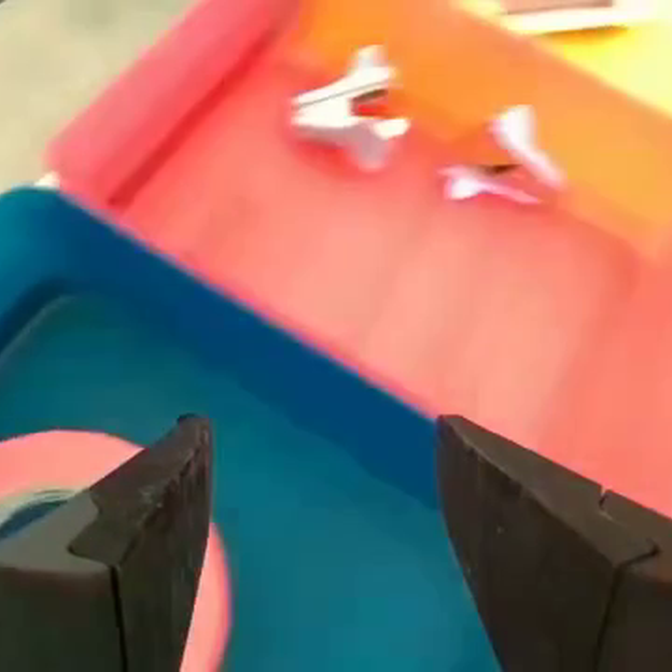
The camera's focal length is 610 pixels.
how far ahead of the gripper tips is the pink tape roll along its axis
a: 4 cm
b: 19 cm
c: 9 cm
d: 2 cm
c
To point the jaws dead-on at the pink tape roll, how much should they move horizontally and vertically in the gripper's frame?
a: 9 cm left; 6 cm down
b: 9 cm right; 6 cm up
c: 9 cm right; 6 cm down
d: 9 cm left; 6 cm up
a
